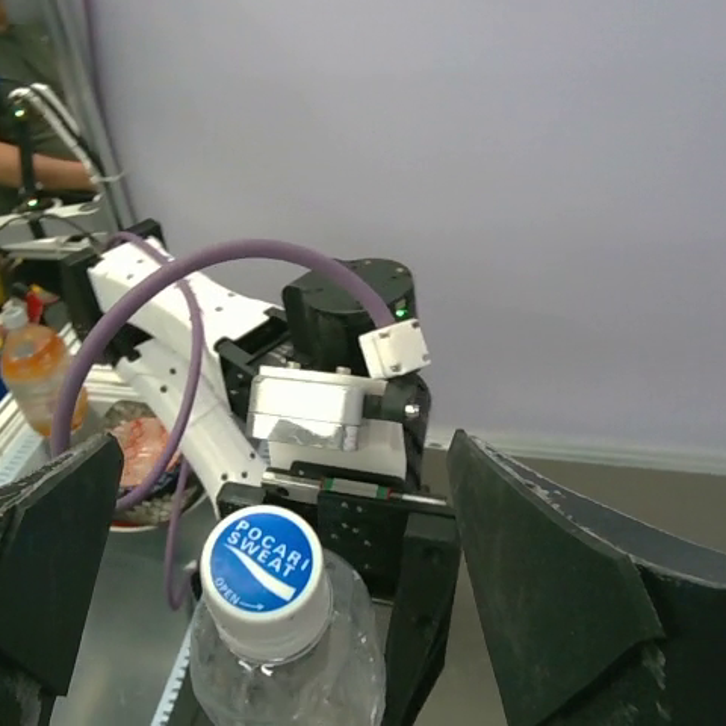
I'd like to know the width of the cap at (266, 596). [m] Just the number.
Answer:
0.027
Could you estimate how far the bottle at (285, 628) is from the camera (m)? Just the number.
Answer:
0.134
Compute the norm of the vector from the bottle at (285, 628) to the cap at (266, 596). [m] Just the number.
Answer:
0.009
